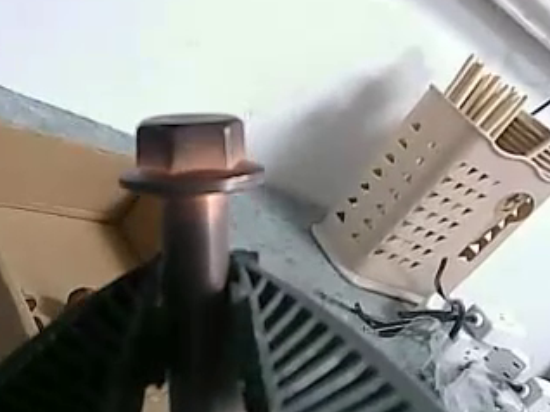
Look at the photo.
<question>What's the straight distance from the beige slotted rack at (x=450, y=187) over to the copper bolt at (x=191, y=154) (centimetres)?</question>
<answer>roughly 51.7cm</answer>
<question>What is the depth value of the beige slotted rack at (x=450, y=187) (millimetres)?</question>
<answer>roughly 601mm</answer>
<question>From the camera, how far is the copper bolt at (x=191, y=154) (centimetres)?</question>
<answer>roughly 10.5cm</answer>
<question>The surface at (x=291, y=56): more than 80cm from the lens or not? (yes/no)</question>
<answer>no</answer>
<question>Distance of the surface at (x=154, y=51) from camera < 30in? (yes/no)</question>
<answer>yes</answer>
